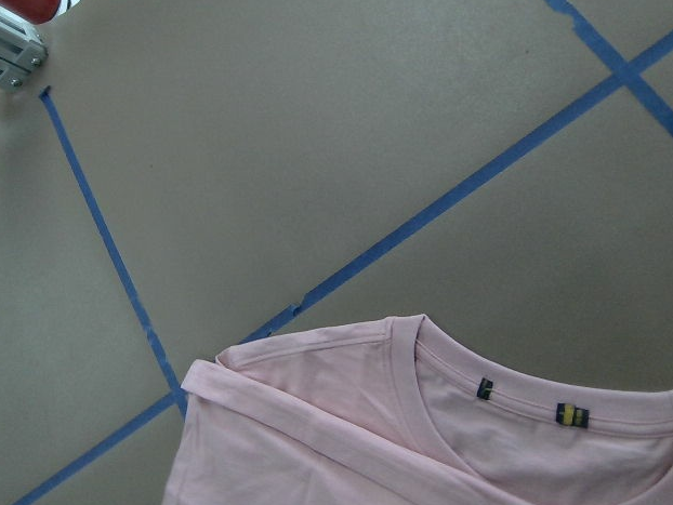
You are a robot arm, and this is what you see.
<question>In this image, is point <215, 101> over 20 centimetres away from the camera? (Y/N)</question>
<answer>Y</answer>
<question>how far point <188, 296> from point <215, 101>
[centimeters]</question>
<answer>16.9 centimetres</answer>
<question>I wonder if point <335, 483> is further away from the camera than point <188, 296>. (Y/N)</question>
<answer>N</answer>
